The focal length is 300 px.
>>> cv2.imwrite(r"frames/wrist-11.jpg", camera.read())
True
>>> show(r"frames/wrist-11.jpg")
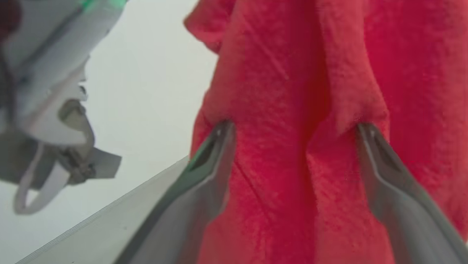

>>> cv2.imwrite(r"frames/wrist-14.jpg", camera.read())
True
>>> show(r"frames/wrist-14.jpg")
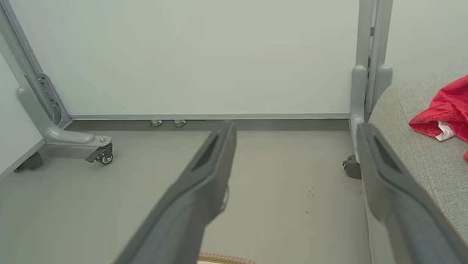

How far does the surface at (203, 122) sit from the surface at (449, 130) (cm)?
84.1
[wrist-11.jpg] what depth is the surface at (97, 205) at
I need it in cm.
76.3
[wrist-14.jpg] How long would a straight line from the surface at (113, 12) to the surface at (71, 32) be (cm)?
15.8
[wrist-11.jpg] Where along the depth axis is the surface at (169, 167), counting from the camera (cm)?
86.4
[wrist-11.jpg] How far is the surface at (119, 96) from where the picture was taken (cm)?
70.2
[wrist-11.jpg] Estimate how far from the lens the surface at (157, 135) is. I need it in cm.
80.5
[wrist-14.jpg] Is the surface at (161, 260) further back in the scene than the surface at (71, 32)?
no
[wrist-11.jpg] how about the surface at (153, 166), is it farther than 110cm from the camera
no
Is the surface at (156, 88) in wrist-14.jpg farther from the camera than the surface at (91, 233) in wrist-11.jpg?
yes
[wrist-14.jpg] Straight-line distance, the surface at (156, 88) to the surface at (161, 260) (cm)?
93.6
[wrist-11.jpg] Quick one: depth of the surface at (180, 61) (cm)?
75.0
